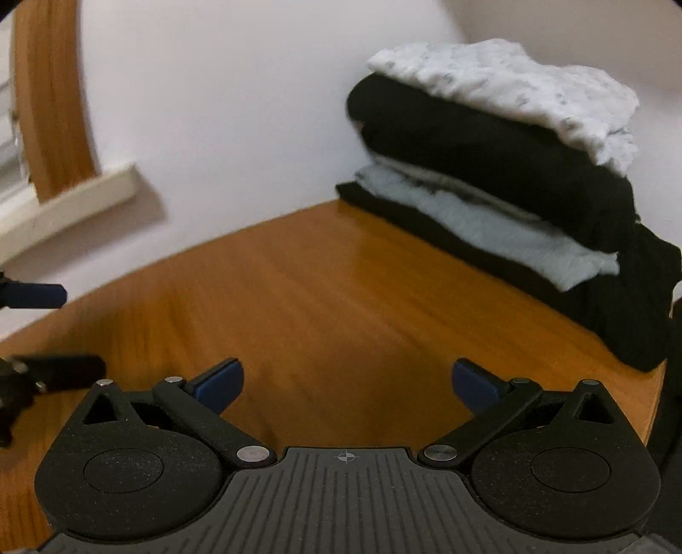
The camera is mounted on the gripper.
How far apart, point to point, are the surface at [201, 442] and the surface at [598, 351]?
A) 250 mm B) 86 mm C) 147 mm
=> A
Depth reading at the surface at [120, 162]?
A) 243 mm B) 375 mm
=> A
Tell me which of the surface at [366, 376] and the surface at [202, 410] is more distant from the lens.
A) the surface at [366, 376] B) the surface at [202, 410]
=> A
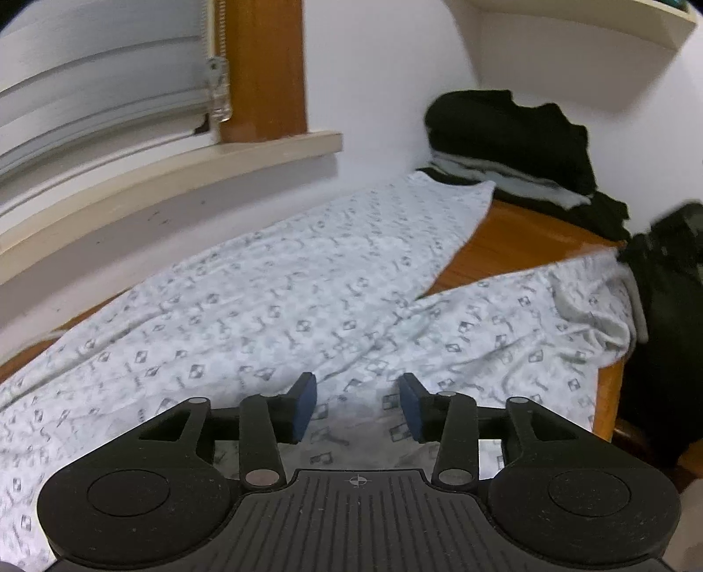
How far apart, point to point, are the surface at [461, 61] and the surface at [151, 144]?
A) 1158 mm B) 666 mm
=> B
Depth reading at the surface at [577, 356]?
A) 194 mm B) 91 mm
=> A
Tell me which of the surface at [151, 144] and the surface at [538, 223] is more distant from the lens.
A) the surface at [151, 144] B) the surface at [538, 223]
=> B
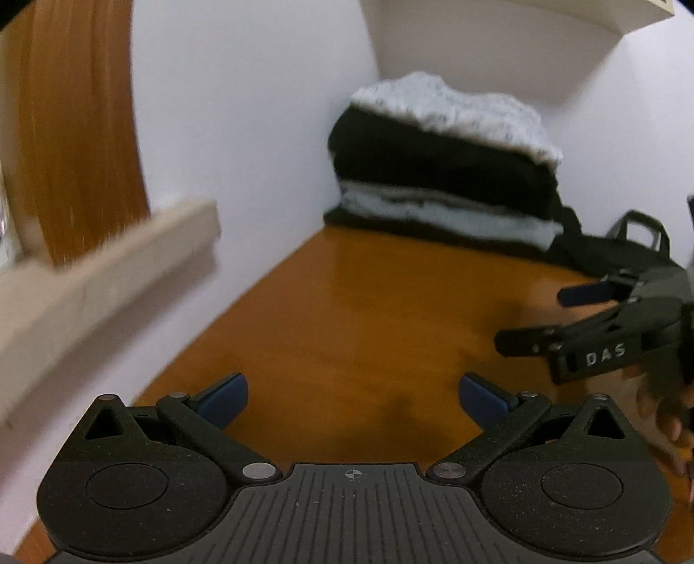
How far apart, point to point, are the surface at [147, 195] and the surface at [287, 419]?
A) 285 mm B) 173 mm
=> B
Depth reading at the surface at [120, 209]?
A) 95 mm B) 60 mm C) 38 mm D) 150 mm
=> D
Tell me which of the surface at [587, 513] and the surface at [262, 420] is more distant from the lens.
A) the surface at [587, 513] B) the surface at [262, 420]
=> B
